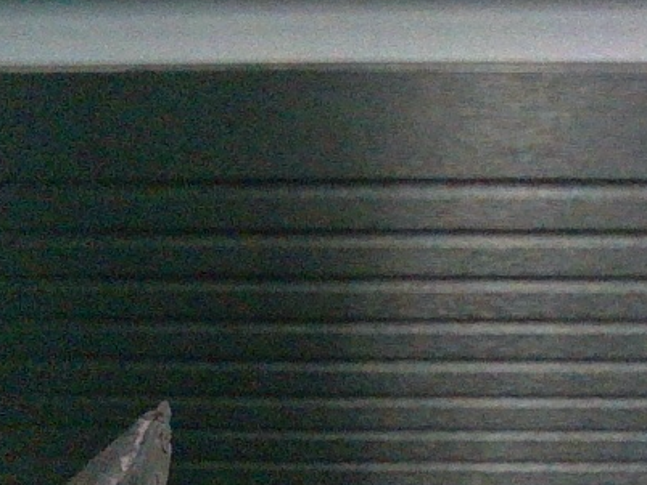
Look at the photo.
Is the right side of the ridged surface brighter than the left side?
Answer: Yes, the right side catches more light than the left.
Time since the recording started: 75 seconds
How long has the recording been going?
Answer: The recording has been going for 75 seconds.
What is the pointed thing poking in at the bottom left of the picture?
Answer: Probably a gripper fingertip
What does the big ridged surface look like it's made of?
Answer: It looks like brushed metal, though it could be plastic with a similar finish.
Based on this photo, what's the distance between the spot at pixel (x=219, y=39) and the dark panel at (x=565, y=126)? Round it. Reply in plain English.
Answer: Between the spot at pixel (x=219, y=39) and the dark panel at (x=565, y=126), the distance is 0.14 metres.
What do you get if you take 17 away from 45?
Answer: Taking 17 away from 45 leaves 28.
